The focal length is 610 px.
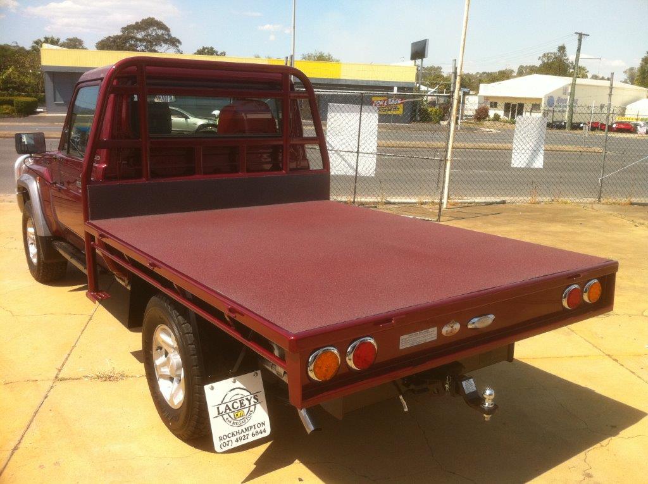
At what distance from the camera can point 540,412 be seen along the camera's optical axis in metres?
3.95

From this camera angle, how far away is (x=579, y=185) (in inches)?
602

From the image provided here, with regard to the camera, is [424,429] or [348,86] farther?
[348,86]

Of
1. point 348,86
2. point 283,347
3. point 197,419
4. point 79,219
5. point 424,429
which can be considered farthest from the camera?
point 348,86

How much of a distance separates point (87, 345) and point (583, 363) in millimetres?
3845

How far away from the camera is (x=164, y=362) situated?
348 cm

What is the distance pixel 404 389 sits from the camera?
117 inches

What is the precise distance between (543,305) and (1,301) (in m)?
4.95

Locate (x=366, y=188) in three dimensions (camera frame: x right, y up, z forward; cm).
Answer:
(93, 119, 1358)

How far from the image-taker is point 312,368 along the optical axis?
2295 mm

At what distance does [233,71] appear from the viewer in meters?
4.98

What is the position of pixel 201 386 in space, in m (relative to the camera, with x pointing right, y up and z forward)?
(-0.61, -0.72, 3.04)

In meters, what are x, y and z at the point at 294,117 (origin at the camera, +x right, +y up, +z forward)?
(-0.26, 1.11, 5.49)

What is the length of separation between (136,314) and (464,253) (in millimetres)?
2089

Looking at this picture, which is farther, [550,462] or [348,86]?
[348,86]

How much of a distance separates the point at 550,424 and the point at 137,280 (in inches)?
106

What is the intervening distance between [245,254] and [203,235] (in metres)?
0.57

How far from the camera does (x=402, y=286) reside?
2.86 metres

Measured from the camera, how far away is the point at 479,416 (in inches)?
153

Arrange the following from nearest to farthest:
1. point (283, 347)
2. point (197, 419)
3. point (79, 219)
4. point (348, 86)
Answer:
point (283, 347) → point (197, 419) → point (79, 219) → point (348, 86)

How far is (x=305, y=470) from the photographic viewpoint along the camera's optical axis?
3.25 metres

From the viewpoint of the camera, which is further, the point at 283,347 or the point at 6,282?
the point at 6,282

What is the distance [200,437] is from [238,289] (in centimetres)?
105
